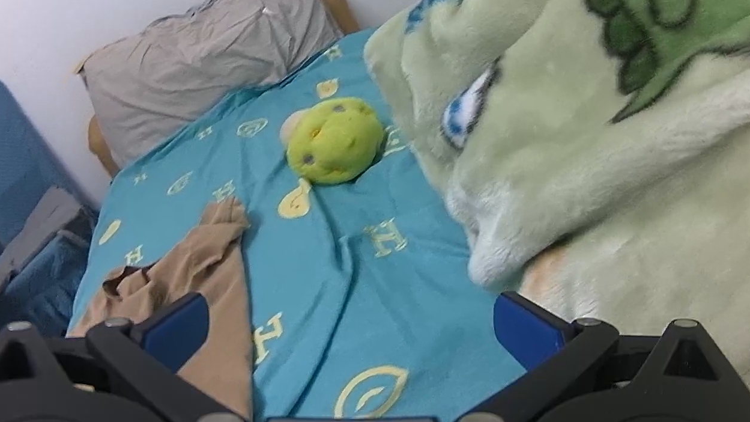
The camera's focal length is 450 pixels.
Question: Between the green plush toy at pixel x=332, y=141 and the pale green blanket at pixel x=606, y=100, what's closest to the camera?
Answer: Weighing the green plush toy at pixel x=332, y=141 against the pale green blanket at pixel x=606, y=100 for camera distance, the nearer is the pale green blanket.

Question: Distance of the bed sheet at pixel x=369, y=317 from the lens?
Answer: Looking through the camera, the bed sheet at pixel x=369, y=317 is about 39.6 centimetres away.

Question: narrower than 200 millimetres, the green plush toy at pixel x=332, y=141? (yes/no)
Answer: Yes

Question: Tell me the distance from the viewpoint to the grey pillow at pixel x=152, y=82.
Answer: The distance from the camera to the grey pillow at pixel x=152, y=82 is 101.8 centimetres.

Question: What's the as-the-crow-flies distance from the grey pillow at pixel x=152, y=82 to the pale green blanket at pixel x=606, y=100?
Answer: The actual distance between the grey pillow at pixel x=152, y=82 and the pale green blanket at pixel x=606, y=100 is close to 105.5 centimetres.

